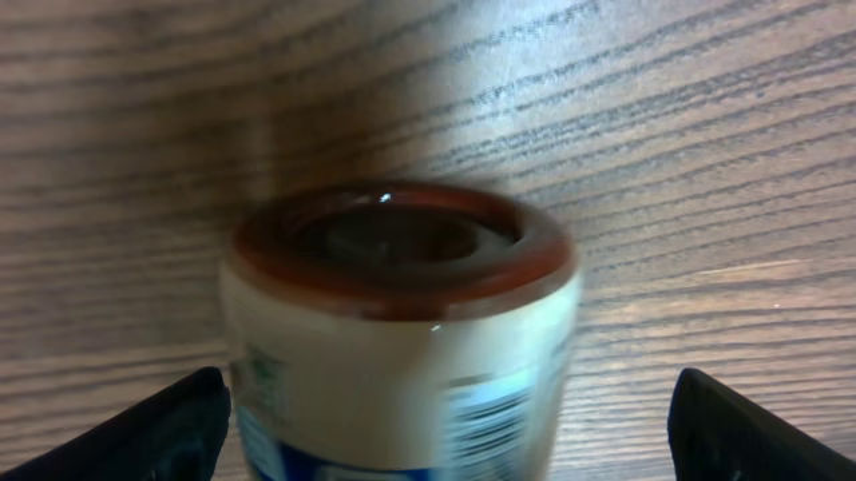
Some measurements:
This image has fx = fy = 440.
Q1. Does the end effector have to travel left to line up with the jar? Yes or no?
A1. yes

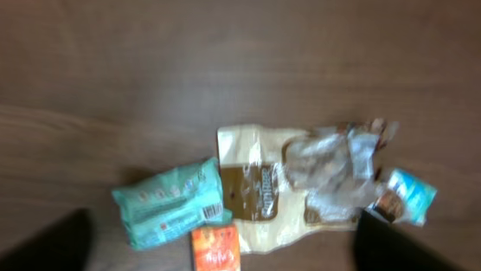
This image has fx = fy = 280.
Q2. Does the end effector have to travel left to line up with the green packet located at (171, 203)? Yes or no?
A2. yes

